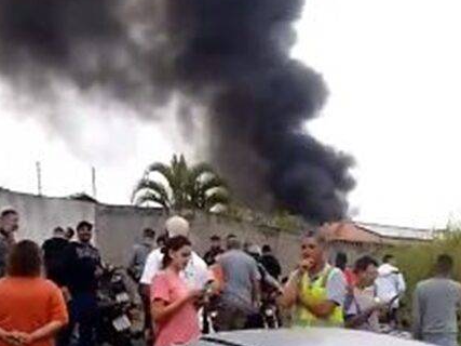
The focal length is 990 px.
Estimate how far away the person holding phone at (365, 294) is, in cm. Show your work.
Opposite edges: (371, 257), (362, 329)
Actual size across the view ≈ 35.3 cm
Apparent size = √((371 - 362)² + (329 - 257)²) = 73 px
Distance from the camera = focal length · actual size / apparent size = 990 · 35.3 / 73 = 478.7 cm
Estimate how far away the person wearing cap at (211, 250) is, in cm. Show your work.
Opposite edges: (219, 236), (208, 264)
Actual size across the view ≈ 22.3 cm
Apparent size = √((219 - 208)² + (264 - 236)²) = 30 px
Distance from the camera = focal length · actual size / apparent size = 990 · 22.3 / 30 = 735.9 cm
